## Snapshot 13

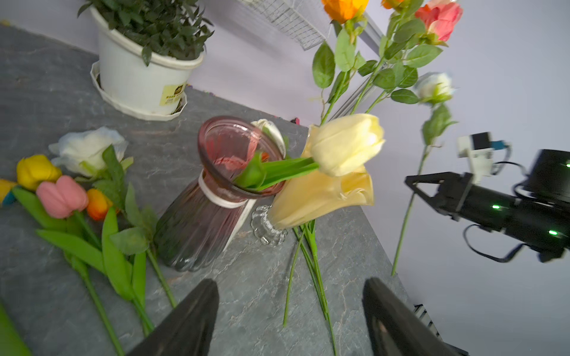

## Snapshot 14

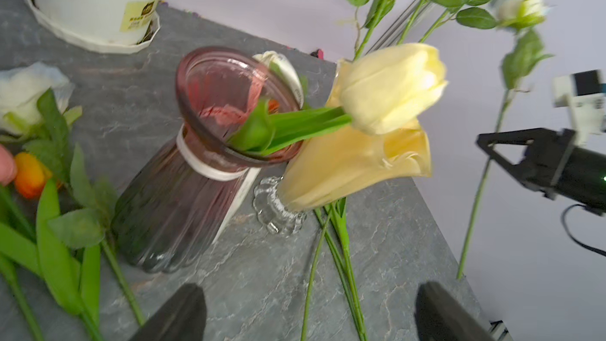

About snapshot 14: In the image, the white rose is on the left.
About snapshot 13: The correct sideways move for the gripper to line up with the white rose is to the left.
